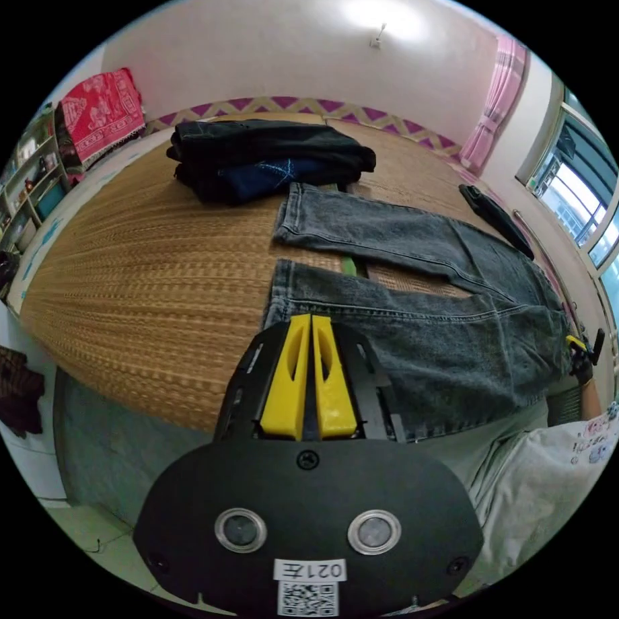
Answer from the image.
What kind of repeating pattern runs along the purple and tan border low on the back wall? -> Zigzag
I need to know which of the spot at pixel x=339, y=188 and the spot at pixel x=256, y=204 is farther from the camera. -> spot at pixel x=339, y=188
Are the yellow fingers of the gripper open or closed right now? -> The gripper looks closed or nearly so, with its yellow fingers side by side.
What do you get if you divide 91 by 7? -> Dividing 91 by 7 gives 13.
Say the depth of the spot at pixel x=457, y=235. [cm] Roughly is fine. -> 33
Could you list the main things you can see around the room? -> Trousers, mat, curtain, window, shelves, red cloth
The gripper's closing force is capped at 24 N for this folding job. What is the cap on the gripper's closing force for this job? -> The closing force is capped at 24 N.
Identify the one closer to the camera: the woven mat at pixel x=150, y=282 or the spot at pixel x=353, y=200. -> woven mat at pixel x=150, y=282
